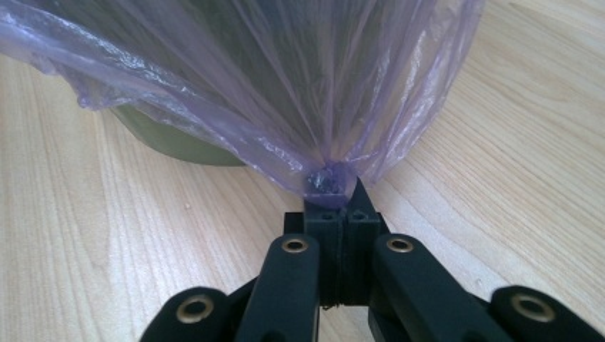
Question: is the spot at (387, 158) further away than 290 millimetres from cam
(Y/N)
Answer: N.

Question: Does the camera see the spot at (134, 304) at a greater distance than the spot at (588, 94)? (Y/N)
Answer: N.

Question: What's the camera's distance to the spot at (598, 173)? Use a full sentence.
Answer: From where the picture was taken, the spot at (598, 173) is about 140 millimetres away.

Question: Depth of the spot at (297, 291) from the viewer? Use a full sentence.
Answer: The distance between the lens and the spot at (297, 291) is 56 millimetres.

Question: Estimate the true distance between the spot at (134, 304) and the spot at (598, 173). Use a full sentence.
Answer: The direct distance between the spot at (134, 304) and the spot at (598, 173) works out to 204 millimetres.

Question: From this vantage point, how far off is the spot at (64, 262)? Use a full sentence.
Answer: Relative to the camera, the spot at (64, 262) sits at a depth of 124 millimetres.

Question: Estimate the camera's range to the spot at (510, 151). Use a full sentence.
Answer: The estimated depth of the spot at (510, 151) from the camera is 148 millimetres.

